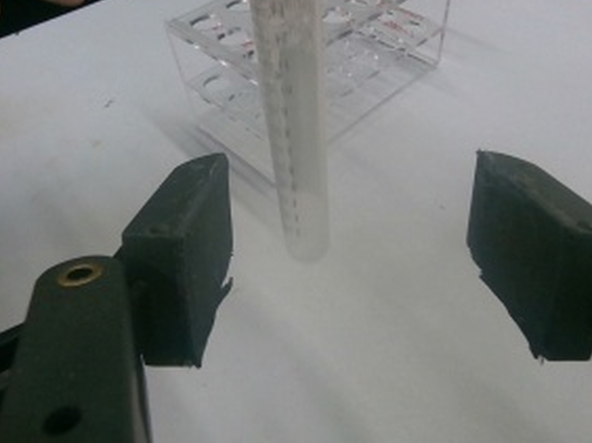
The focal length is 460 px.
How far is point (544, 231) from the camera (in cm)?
7.9
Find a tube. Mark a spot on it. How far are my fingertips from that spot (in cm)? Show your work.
Where the fingertips would meet: pixel (354, 217), depth: about 11.2 cm
Tube: pixel (294, 129), depth: about 12.1 cm
Forward = object depth - fingertip depth = 12.1 - 11.2 = 0.9 cm
Right of the fingertips: about -1.5 cm
Down from the fingertips: about -2.3 cm
Straight-line distance = sqrt(forward^2 + right^2 + down^2) = sqrt(0.9^2 + (-1.5)^2 + (-2.3)^2) = 2.9 cm
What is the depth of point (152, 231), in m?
0.074
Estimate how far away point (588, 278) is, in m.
0.075
